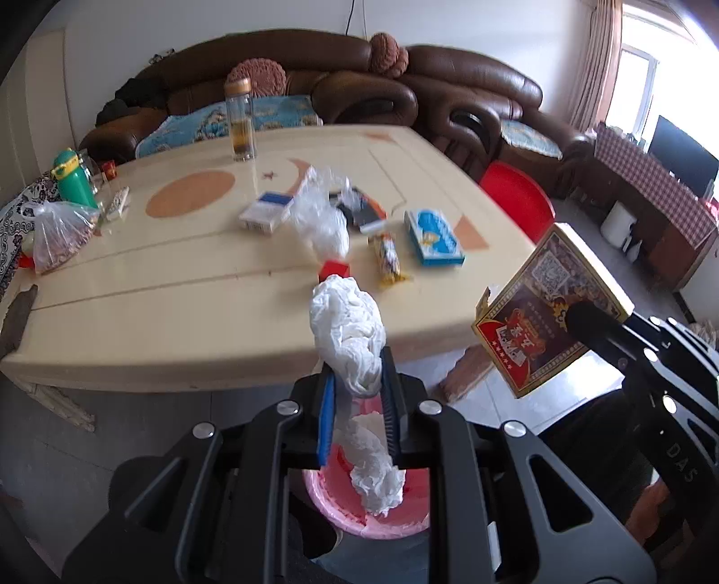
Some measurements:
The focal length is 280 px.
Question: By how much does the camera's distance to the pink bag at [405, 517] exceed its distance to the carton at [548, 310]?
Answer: about 21.6 cm

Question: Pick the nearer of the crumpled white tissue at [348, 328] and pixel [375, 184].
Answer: the crumpled white tissue at [348, 328]

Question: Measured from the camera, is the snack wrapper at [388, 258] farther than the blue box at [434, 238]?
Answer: nope

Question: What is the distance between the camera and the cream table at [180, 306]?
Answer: about 29.1 cm

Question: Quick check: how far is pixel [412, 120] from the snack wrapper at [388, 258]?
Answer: about 117.6 cm

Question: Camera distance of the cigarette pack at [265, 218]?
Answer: about 38.1 cm

